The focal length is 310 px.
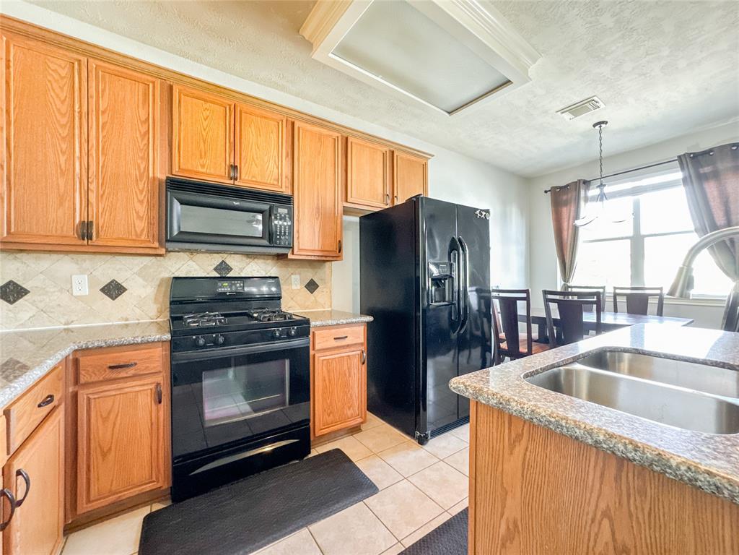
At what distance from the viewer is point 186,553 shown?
1.37 meters

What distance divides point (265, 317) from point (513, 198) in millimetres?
4038

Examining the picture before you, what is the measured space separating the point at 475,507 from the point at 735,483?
0.54 metres

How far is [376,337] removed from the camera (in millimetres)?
2658

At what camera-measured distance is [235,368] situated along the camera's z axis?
1.82 meters

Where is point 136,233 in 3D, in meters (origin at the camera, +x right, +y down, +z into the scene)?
(-1.35, -0.25, 1.81)

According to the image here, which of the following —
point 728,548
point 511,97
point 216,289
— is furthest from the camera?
point 511,97

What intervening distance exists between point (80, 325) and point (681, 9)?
3.92 meters

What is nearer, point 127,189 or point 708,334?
point 708,334

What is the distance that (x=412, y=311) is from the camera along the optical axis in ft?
7.54

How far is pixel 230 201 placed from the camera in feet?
6.63

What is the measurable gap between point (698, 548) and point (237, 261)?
2.48m

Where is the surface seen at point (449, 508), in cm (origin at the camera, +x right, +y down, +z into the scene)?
(42, 122, 165)

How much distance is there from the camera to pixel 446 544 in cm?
142

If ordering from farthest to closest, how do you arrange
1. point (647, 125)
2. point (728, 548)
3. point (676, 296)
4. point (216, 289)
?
point (647, 125) → point (216, 289) → point (676, 296) → point (728, 548)

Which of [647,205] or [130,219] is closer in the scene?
[130,219]

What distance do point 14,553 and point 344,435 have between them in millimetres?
1715

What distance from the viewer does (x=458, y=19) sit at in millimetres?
1664

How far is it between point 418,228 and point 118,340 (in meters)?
1.85

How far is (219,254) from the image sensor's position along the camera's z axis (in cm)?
230

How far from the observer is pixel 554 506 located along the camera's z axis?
647 mm

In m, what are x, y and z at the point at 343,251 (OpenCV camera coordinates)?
(-0.24, -0.23, 2.81)

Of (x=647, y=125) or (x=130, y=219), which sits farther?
(x=647, y=125)
